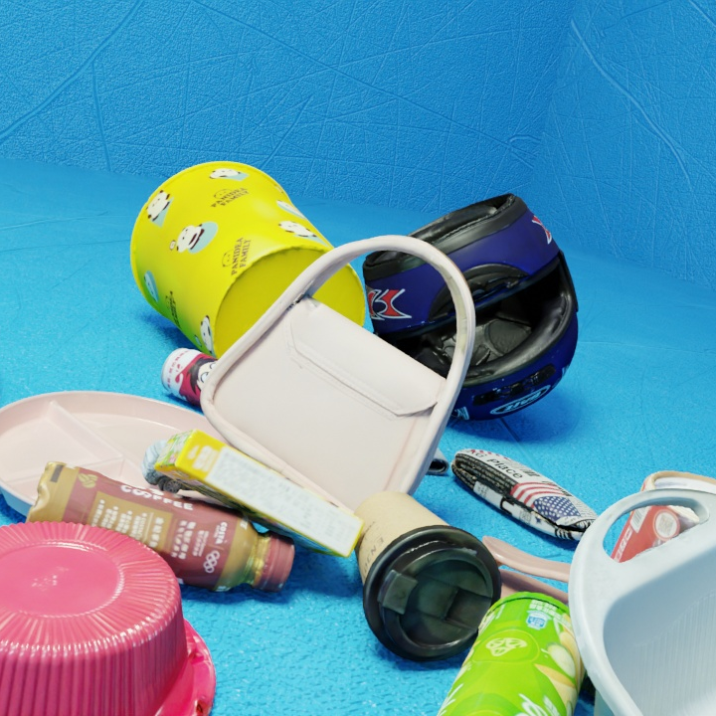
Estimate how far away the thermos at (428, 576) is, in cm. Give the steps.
Edge pixels: (408, 495), (408, 660)
Real span across the line of sight ≈ 11.5 cm
Span in pixels = 660 − 495 = 165 px
Focal length ≈ 910 px
Distance from the camera = focal length × real span ÷ span in pixels = 910 × 11.5 ÷ 165 = 63.4 cm
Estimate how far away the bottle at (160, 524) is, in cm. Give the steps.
Edge pixels: (38, 487), (288, 575)
Real span across the line of sight ≈ 17.9 cm
Span in pixels = √((288 − 38)² + (575 − 487)²) = 265 px
Distance from the camera = focal length × real span ÷ span in pixels = 910 × 17.9 ÷ 265 = 61.5 cm
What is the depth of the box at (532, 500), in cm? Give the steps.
Edge pixels: (454, 455), (586, 529)
Real span across the line of sight ≈ 14.2 cm
Span in pixels = √((586 − 454)² + (529 − 455)²) = 151 px
Distance from the camera = focal length × real span ÷ span in pixels = 910 × 14.2 ÷ 151 = 85.6 cm
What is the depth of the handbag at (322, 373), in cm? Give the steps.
Edge pixels: (424, 241), (287, 478)
Real span across the line of sight ≈ 23.0 cm
Span in pixels = √((424 − 287)² + (478 − 241)²) = 274 px
Distance from the camera = focal length × real span ÷ span in pixels = 910 × 23.0 ÷ 274 = 76.4 cm
